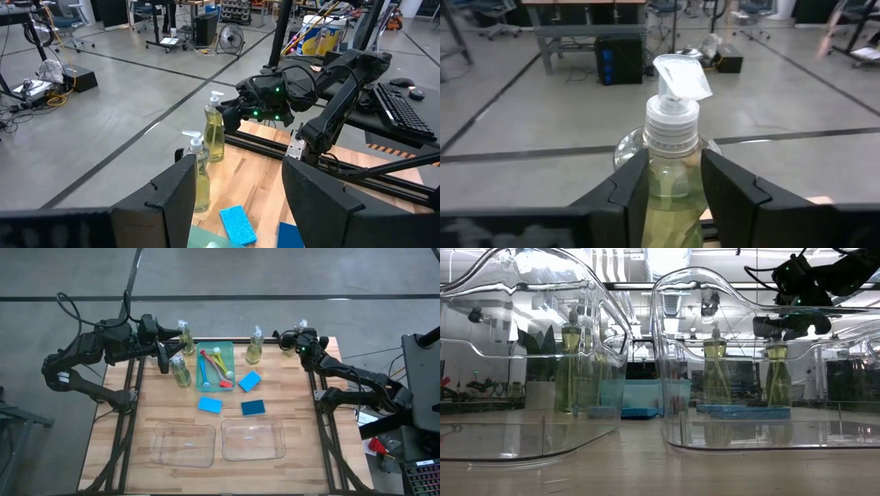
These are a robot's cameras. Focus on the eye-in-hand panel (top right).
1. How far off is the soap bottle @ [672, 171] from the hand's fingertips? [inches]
0.3 inches.
